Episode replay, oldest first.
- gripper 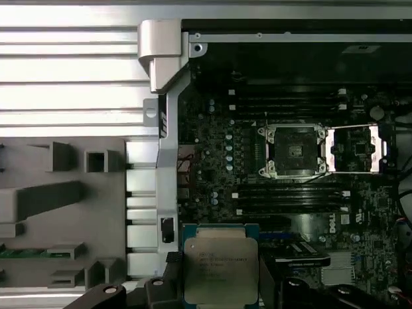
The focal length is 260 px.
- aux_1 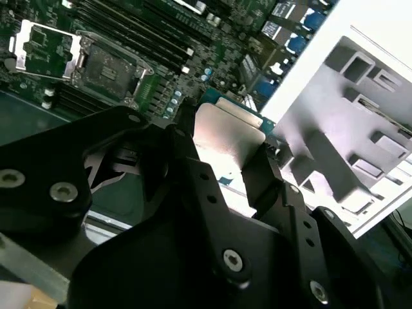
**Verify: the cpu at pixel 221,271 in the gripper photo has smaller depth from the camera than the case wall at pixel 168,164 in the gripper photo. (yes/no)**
Yes.

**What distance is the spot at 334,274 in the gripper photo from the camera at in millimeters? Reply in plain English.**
Approximately 354 millimetres.

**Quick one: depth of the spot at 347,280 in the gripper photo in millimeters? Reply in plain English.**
The depth is 355 millimetres.

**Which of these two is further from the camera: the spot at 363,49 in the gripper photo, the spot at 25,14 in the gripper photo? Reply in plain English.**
The spot at 25,14 in the gripper photo is more distant.

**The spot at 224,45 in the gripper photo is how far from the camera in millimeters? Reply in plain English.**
It's roughly 221 millimetres from the lens.

